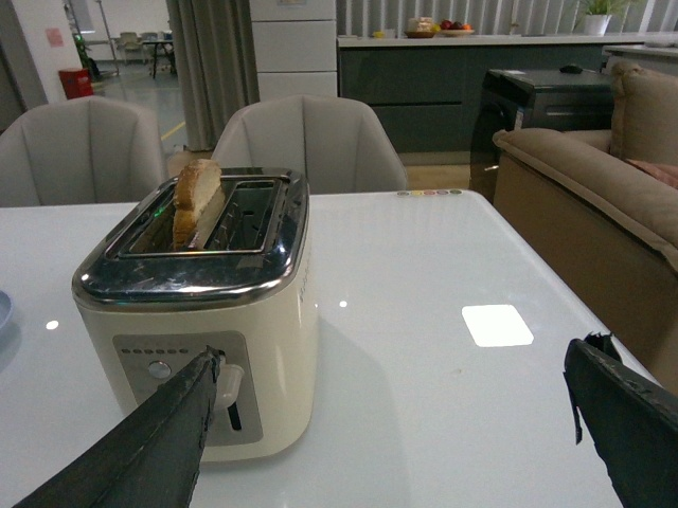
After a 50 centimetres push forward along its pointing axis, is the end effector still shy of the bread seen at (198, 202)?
nope
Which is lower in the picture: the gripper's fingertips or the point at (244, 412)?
In the picture, the point at (244, 412) appears lower than the gripper's fingertips.
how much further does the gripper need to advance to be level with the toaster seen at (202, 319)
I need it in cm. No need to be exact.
12 centimetres forward.
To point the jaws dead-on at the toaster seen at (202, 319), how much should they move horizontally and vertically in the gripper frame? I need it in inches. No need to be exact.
Move the gripper 4 inches left and 3 inches down.
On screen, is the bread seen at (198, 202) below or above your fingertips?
In the shot, the bread seen at (198, 202) is above the fingertips.
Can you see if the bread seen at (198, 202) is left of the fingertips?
yep
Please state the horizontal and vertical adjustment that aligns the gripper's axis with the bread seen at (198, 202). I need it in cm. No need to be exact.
To line the gripper up with the bread seen at (198, 202) in its own frame, it should move 12 centimetres left and 6 centimetres down.
